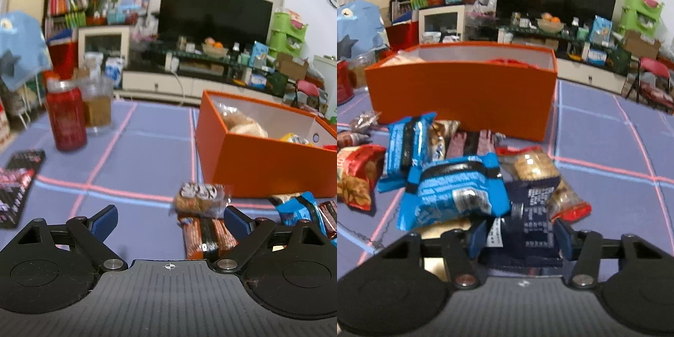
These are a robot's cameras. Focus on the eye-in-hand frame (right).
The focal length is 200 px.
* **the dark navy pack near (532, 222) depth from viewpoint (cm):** 12.3
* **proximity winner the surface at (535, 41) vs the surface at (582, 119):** surface at (582, 119)
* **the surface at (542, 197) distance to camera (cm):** 12.5
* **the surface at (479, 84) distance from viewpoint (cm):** 22.3
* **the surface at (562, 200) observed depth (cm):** 17.4
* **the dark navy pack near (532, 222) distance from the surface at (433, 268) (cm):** 8.4
